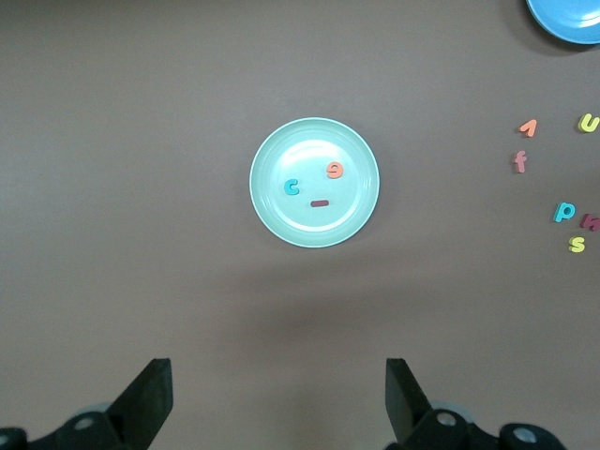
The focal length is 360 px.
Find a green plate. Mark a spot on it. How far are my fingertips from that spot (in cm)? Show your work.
Where the fingertips would meet: at (280, 366), depth ≈ 16.4 cm
Green plate: at (313, 172), depth ≈ 57.1 cm
Ahead = object depth − fingertip depth = 57.1 − 16.4 = 40.7 cm
Right of the fingertips ≈ 2.7 cm
Down from the fingertips ≈ -15.0 cm
Distance = √(ahead² + right² + down²) = √(40.7² + 2.7² + (-15.0)²) = 43.5 cm
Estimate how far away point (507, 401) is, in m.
0.616
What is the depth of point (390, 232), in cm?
58.4
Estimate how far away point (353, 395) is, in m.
0.625
